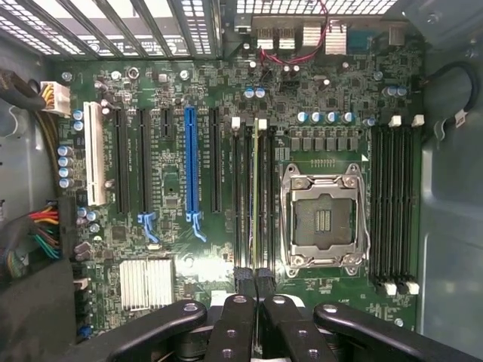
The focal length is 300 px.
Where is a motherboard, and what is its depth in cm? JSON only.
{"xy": [174, 188], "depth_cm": 26.6}
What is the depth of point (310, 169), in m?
0.269
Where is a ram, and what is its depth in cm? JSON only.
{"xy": [255, 196], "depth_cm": 26.3}
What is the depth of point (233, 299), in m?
0.109
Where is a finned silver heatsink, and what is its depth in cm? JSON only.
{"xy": [148, 283], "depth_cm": 26.2}
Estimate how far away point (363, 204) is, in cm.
27.0
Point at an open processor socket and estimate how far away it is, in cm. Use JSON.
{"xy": [325, 219], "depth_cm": 27.0}
